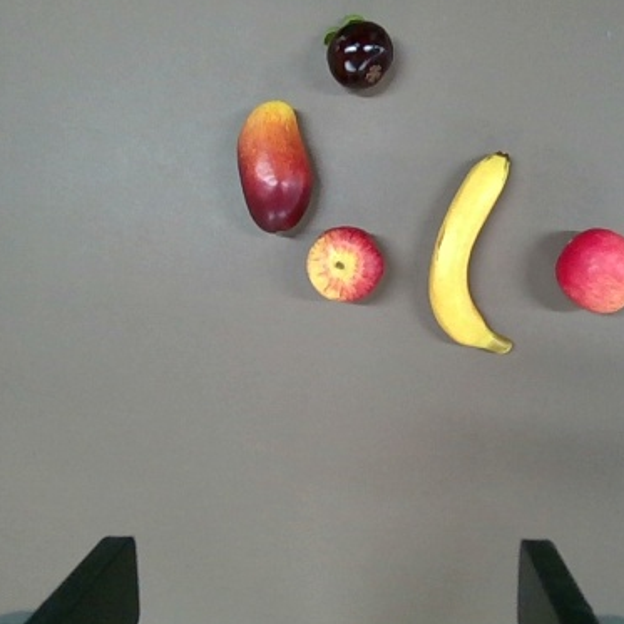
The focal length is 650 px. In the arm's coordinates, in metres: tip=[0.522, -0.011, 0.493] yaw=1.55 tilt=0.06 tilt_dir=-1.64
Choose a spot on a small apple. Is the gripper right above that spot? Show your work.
Small apple: at (347, 263)
Spot straight below the gripper: (390, 347)
Offset right in the picture ≈ -0.036 m
Offset up in the picture ≈ 0.085 m
Picture right, in the arm's axes = (cos(yaw), sin(yaw)) = (cos(1.55), sin(1.55)) = (0.021, 1.000)
Picture up, in the arm's axes = (-sin(yaw), cos(yaw)) = (-1.000, 0.021)
Move = offset right × picture right + offset up × picture up = -0.036 × (0.021, 1.000) + 0.085 × (-1.000, 0.021) = (-0.086, -0.034) m
New position = tip + move = (0.522, -0.011) + (-0.086, -0.034) = (0.436, -0.045) m
Length of the move = √((-0.086)² + (-0.034)²) = 0.092 m
Lined up (within 0.02 m)? 0.092 ≥ 0.02, so no
